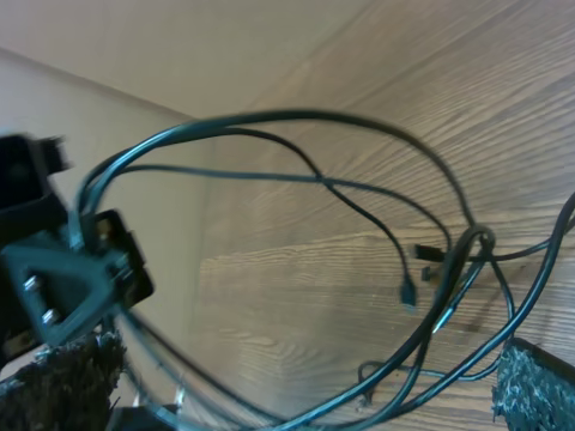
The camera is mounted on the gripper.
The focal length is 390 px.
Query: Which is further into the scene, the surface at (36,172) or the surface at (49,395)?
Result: surface at (36,172)
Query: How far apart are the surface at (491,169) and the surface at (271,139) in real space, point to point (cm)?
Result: 49.4
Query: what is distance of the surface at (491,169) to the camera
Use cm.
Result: 37.3
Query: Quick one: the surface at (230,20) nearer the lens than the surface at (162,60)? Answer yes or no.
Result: Yes.
